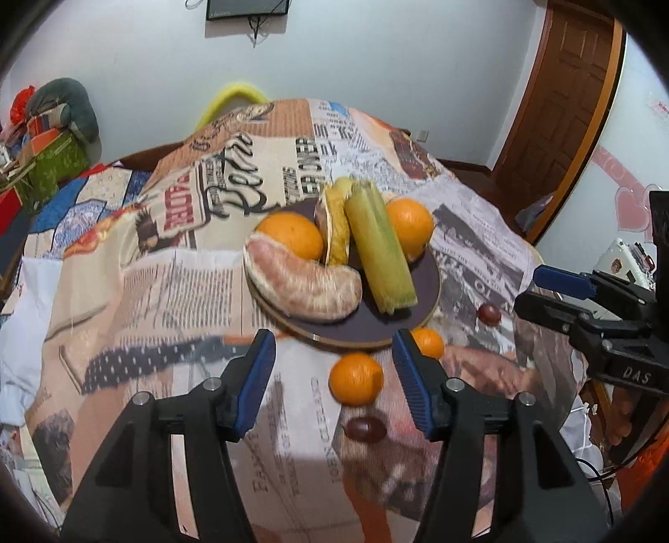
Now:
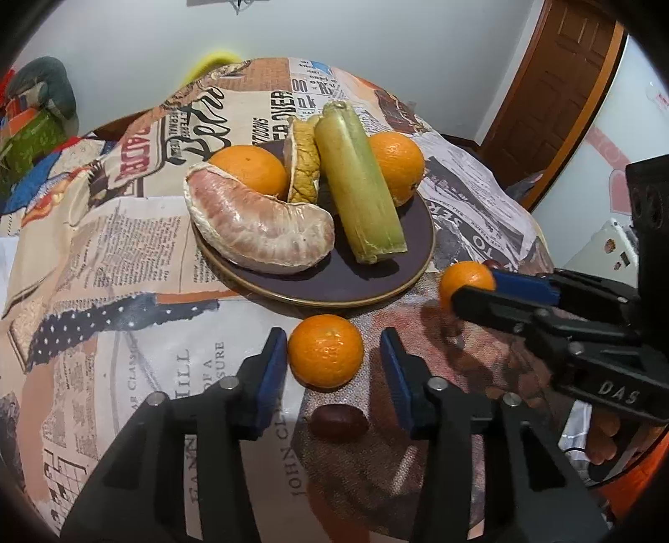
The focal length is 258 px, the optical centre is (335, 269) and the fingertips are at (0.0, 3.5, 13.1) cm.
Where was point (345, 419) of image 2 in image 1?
[369, 426]
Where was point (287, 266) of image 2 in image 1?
[328, 318]
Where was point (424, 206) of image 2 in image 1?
[433, 258]
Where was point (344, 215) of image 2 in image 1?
[370, 276]
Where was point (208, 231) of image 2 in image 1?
[267, 290]
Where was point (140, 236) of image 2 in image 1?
[198, 285]
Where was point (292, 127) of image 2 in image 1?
[325, 197]
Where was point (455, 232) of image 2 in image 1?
[459, 279]
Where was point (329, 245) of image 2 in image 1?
[358, 299]
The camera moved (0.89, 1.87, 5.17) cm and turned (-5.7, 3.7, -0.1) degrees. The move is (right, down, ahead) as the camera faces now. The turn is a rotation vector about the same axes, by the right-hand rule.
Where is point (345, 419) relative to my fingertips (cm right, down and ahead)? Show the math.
Match in image 1: (369, 426)
Lens distortion: too large to triangulate
Estimated depth ~ 10.3 cm
Right of the camera ~ 0.4 cm
Down from the camera ~ 6.8 cm
Offset = (right, down, depth) - fingertips = (0.4, 6.8, 10.3) - (0.0, 3.5, 13.1) = (0.4, 3.3, -2.8) cm
Between the fingers? no
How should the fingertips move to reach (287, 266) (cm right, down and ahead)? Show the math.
Match in image 1: (328, 318)
Lens distortion: small
Without the rotation = (328, 318) rotated by (5.7, -3.7, 0.1) degrees = (311, 292)
Parallax in y = 292 - 266 = 26 px
Pixels from centre = 292 - 269 = 23 px
Depth = (focal length * move down - pixels from centre * move ahead) / parallax = (258 * 1.87 - 23 * 5.17) / 26 = (482.46 - 118.91) / 26 = 363.55 / 26 = 14.0 cm
Right of the camera = (x - centre x) * depth / focal length = (287 - 335) * 14.0 / 258 = -2.6 cm
Down from the camera = (y - centre y) * depth / focal length = (266 - 269) * 14.0 / 258 = -0.2 cm
Offset = (right, down, depth) - fingertips = (-2.6, -0.2, 14.0) - (0.0, 3.5, 13.1) = (-2.6, -3.7, 0.9) cm
Between the fingers? no
